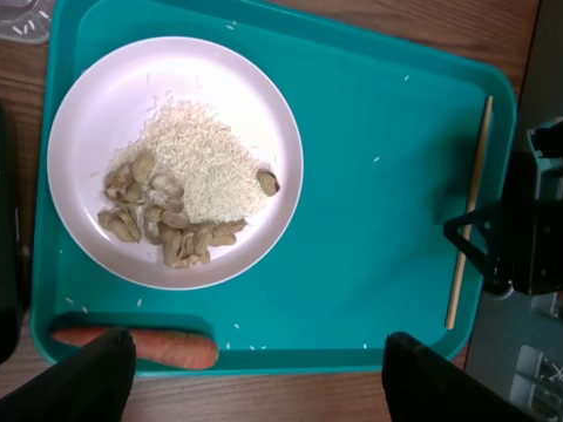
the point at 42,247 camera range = 26.3 cm
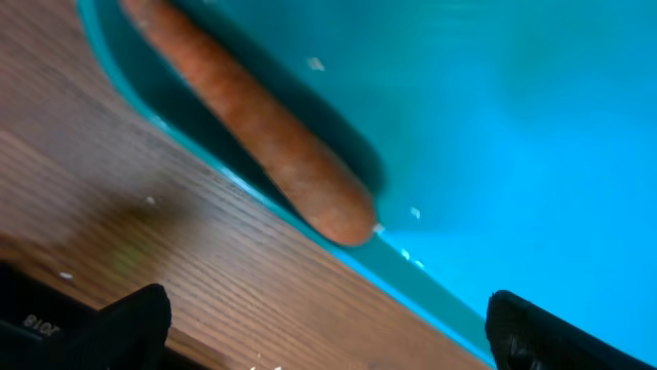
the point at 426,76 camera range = 13.0 cm
